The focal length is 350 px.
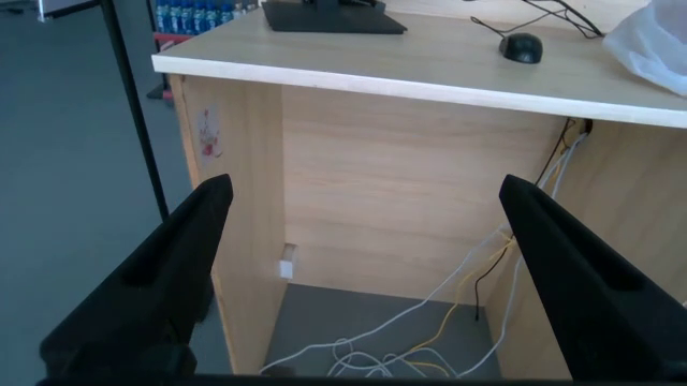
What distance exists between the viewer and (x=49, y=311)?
49.64 inches

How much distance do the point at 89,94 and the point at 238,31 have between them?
2292mm

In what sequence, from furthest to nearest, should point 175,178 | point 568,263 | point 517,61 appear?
point 175,178 → point 517,61 → point 568,263

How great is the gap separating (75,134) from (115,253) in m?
0.94

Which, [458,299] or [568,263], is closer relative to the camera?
[568,263]

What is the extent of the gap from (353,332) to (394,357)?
155 millimetres

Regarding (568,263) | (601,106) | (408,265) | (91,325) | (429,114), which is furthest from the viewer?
(408,265)

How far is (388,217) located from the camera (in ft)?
3.56

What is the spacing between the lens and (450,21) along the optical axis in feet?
2.19

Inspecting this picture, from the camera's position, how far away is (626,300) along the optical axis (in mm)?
75

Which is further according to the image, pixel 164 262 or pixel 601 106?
pixel 601 106

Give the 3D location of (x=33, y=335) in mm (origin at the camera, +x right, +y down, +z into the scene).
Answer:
(-1046, 457, 1183)

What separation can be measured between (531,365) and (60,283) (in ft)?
5.50

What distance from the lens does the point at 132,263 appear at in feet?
0.28

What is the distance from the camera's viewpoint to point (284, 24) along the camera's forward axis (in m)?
0.51

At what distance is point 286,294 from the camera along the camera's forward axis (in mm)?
1279

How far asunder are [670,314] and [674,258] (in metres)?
0.73

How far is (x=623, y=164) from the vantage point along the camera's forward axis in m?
0.71

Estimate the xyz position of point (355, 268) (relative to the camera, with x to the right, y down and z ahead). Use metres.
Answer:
(0.057, 0.240, 1.238)

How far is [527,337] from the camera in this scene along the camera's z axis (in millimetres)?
1000

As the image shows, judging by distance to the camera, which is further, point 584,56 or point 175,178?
point 175,178

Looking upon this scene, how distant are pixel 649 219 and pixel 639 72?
0.35 meters

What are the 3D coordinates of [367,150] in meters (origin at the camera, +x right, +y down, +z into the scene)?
(0.076, -0.139, 0.950)
